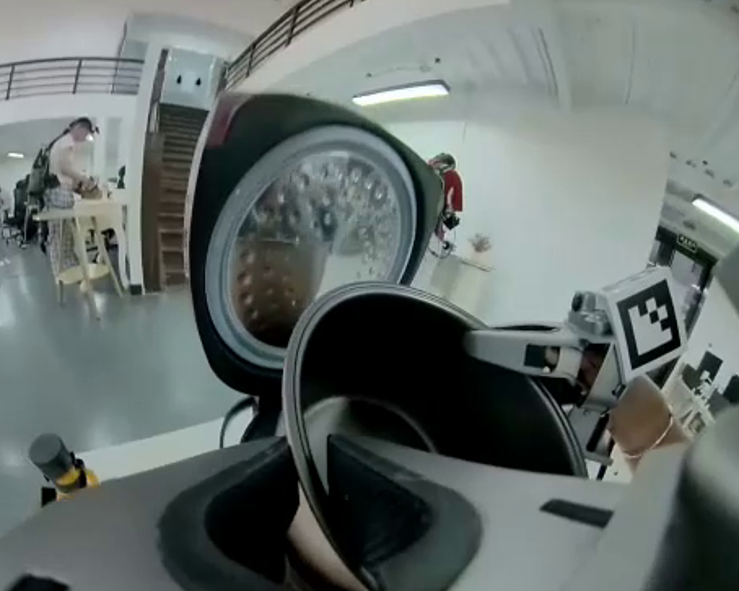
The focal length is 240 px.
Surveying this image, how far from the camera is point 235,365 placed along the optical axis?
0.605 feet

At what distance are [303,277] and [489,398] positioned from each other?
0.635ft

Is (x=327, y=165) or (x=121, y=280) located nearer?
(x=327, y=165)

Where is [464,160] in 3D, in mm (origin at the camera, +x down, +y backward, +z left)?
(-1426, -2495, -1051)

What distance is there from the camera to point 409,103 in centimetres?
275.3

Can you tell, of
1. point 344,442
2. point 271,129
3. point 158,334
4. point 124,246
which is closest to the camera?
point 344,442

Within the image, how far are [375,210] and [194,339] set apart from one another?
61.54 inches

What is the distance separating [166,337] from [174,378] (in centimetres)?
40.1

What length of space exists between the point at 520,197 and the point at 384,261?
2.55 m

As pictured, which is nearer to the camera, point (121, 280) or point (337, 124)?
point (337, 124)

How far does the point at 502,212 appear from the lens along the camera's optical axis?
233.4 centimetres

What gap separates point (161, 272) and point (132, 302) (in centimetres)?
38.6

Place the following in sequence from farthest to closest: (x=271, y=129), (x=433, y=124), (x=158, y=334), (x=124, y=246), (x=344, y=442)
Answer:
(x=433, y=124), (x=124, y=246), (x=158, y=334), (x=271, y=129), (x=344, y=442)

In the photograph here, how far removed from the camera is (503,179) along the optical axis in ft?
7.48

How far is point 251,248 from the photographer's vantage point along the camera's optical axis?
0.527 feet

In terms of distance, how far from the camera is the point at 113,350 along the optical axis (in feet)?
2.96

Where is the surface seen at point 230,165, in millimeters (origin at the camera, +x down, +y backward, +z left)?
(-76, -116, 74)

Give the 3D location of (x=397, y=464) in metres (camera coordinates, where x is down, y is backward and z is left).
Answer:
(0.057, -0.074, -0.012)

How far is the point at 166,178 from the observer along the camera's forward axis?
2352 millimetres

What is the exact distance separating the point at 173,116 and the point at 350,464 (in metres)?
5.61

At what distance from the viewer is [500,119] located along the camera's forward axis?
86.06 inches

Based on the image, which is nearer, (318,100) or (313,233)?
(318,100)

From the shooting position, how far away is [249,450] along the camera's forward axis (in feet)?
0.25
